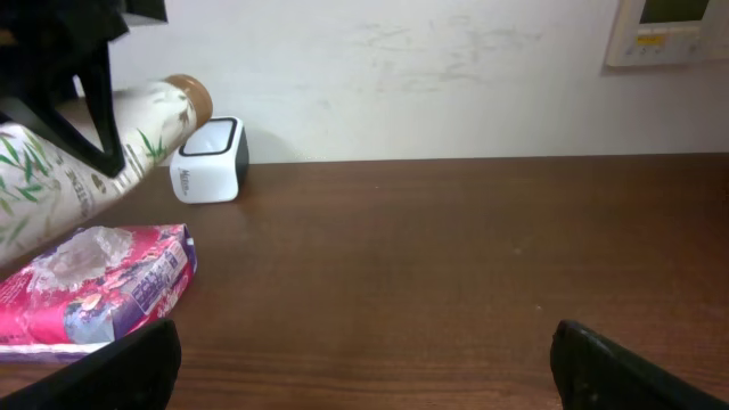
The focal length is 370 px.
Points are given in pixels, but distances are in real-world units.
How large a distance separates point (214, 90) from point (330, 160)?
8.48 inches

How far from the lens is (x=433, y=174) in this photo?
0.57 m

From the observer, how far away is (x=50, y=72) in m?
0.17

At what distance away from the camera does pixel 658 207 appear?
0.46m

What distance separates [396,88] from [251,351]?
431mm

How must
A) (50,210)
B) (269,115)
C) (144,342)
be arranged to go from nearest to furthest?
(144,342), (50,210), (269,115)

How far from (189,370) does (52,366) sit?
113 mm

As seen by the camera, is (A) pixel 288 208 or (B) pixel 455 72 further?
(B) pixel 455 72

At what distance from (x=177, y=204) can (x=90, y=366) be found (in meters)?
0.51

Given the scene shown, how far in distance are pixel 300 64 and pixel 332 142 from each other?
133mm

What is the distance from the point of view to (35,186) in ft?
0.61

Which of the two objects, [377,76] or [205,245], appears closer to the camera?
[205,245]

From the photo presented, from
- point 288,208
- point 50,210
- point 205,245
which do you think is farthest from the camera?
point 288,208

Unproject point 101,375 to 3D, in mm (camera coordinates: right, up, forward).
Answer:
(-48, -32, 68)

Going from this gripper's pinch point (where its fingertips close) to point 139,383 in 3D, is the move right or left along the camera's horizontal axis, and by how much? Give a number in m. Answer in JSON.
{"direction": "left", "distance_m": 0.048}

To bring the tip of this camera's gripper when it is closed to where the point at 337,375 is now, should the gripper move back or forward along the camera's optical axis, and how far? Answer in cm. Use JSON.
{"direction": "forward", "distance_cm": 18.0}

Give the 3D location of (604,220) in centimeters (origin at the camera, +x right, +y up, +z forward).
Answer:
(29.3, -2.0, 44.2)

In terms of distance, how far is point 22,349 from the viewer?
0.886 feet

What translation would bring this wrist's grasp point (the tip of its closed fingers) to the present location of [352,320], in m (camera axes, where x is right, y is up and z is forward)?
(-0.007, -0.067, 0.227)

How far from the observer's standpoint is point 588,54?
536mm

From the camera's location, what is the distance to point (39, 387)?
6.1 centimetres

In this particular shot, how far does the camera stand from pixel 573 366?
3.32 inches

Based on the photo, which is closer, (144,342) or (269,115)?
(144,342)

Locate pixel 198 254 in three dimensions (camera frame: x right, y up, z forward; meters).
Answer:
(-0.184, -0.058, 0.418)

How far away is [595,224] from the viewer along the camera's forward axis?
433 millimetres

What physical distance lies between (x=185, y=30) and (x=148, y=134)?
1.245 ft

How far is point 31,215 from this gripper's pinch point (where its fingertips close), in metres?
0.19
